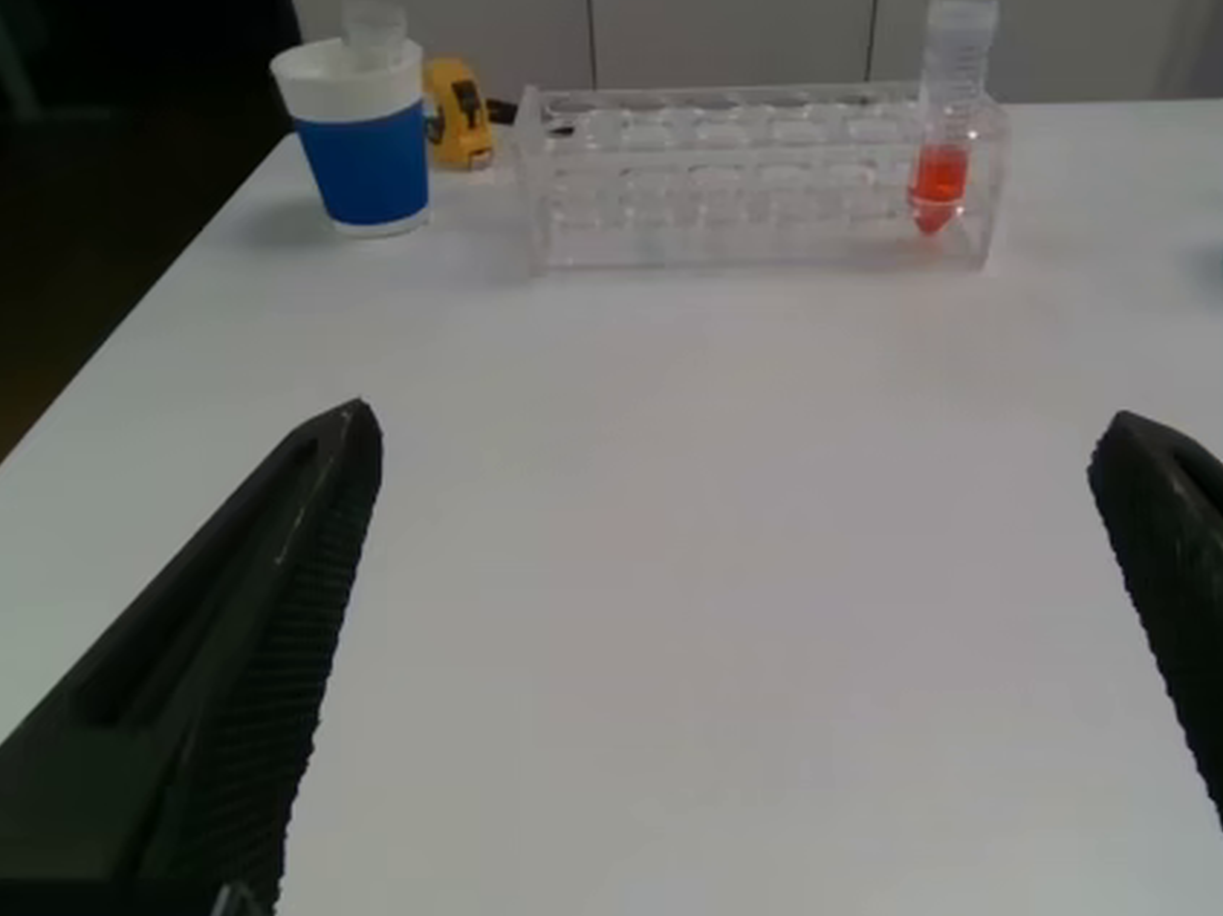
Would you say the blue-banded paper cup near (354, 108) is wider than 4 cm?
[A] Yes
[B] No

A

